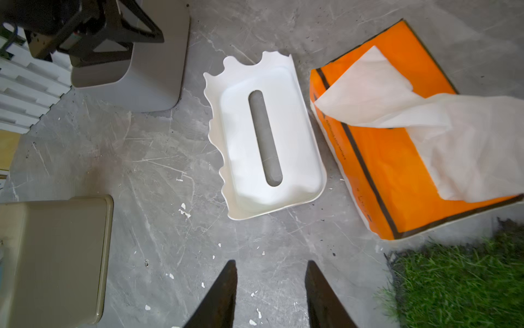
### After going 30 mm forward, am I still short of the orange tissue pack at (x=383, y=176)?
yes

### How far must the fingertips go to be at the beige box at (x=56, y=255) in mm?
around 368 mm

### fingertips to the grey tissue box at (x=164, y=71), full move in tool frame pls
Give it in mm.
left: 165 mm, up: 81 mm and forward: 256 mm

### For pointing straight at the orange tissue pack at (x=383, y=176), is the needed shift up or down in the camera frame?
up

### If the gripper moves 370 mm in the direction it points, is it still short of the white slotted lid at (x=297, y=147), or not?
no

### Looking at the image, how far left or right of the fingertips is the white slotted lid at (x=297, y=147) in mm?
right: 39 mm

### To center the gripper on the orange tissue pack at (x=383, y=176), go left or right?
right

